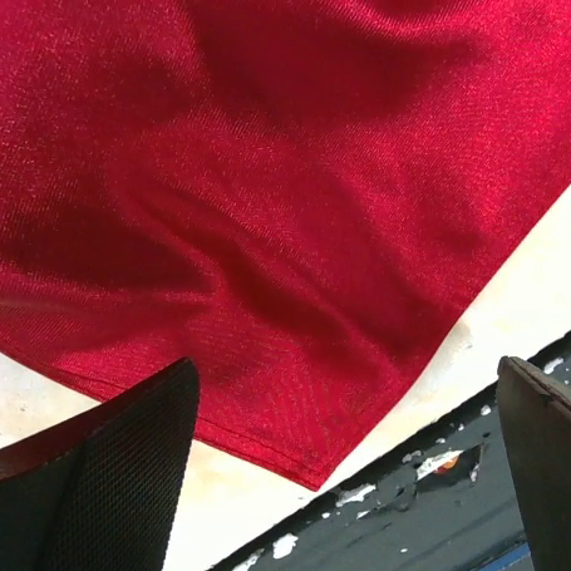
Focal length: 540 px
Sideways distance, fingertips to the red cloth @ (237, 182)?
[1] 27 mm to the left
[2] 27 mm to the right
1

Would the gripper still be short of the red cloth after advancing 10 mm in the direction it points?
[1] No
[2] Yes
2

